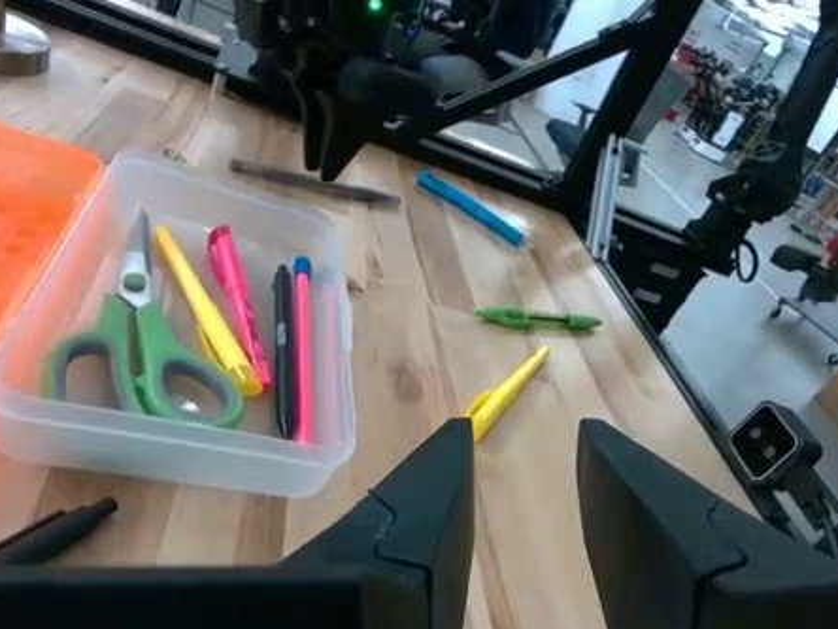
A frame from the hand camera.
To correct an aim that landed on the pink marker at (304,339) when the green-handled scissors was the target, which way in the image should it move, left or right?
A: left
B: right
A
Put a dot at the midpoint of the pink marker at (304,339) and the green-handled scissors: is the green-handled scissors to the dot's right or left?
A: right
B: left
B
